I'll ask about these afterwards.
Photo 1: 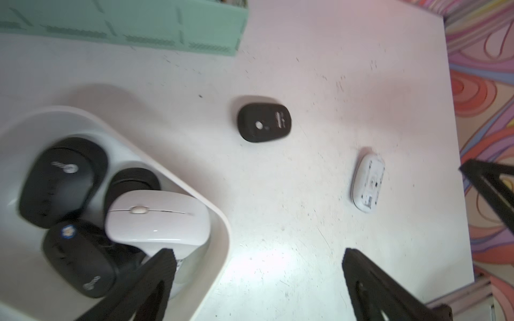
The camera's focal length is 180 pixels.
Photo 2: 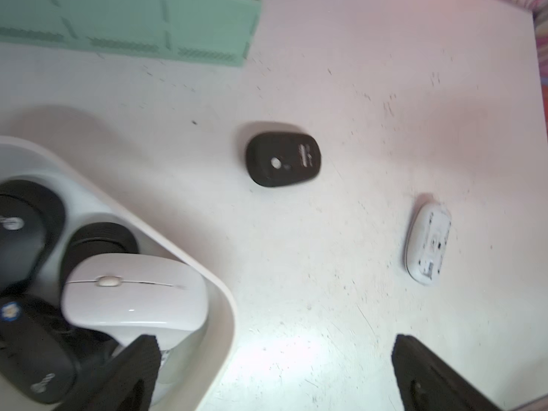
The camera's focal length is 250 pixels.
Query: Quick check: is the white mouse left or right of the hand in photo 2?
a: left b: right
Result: a
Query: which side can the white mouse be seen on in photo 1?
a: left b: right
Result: a
